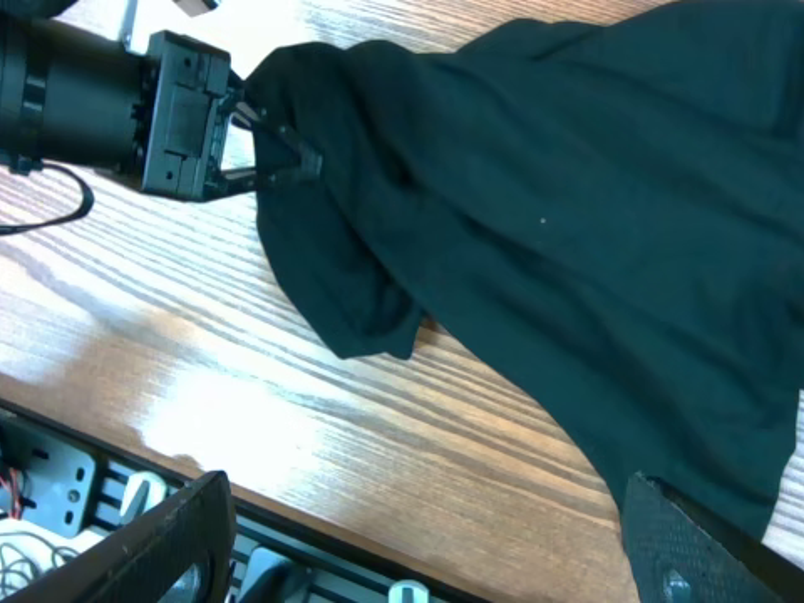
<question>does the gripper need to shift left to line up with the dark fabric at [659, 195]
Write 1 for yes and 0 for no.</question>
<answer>0</answer>
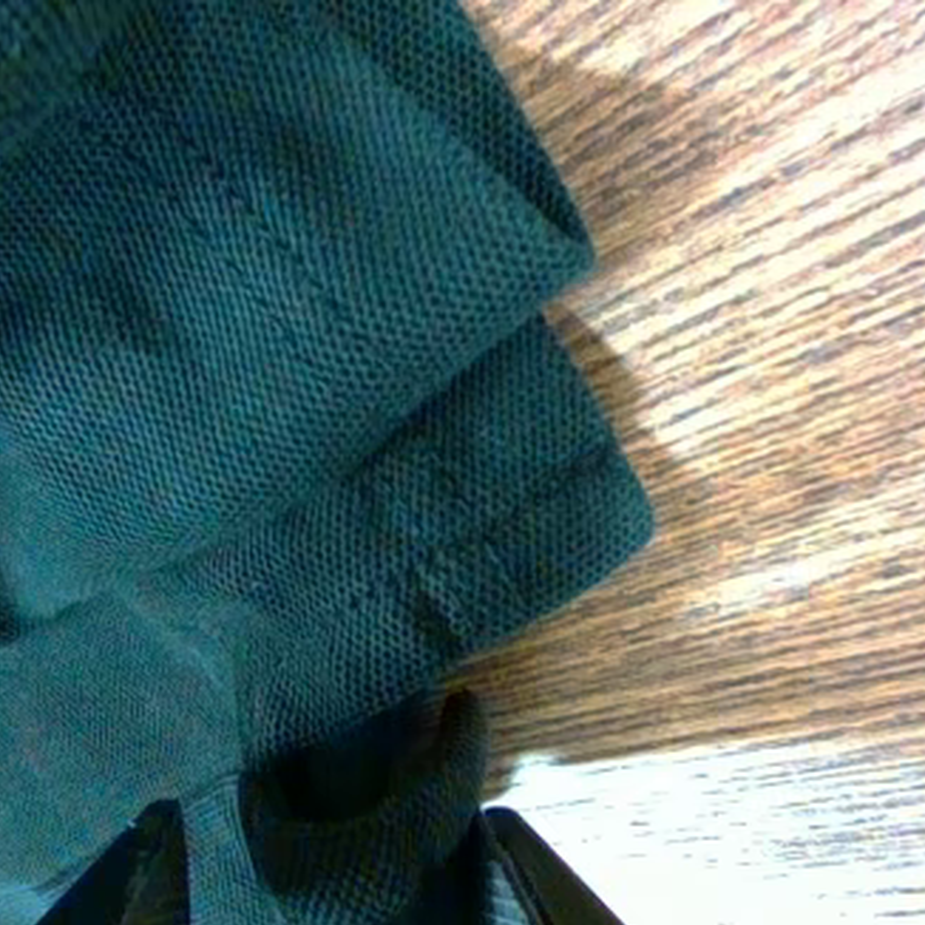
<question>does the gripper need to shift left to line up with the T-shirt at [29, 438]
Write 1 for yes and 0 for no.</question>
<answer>1</answer>
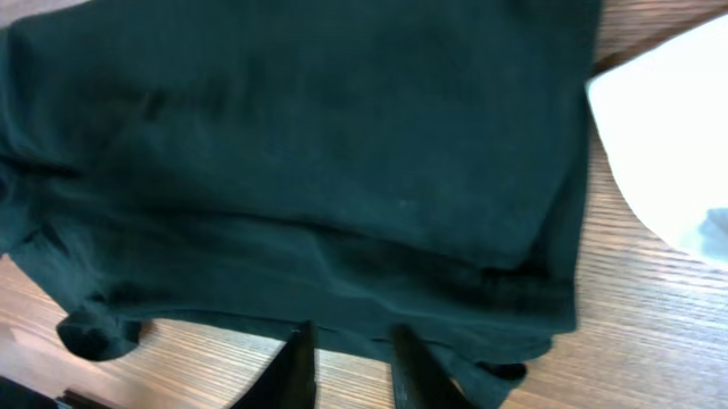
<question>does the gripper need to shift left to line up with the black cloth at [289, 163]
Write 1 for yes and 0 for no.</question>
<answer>1</answer>
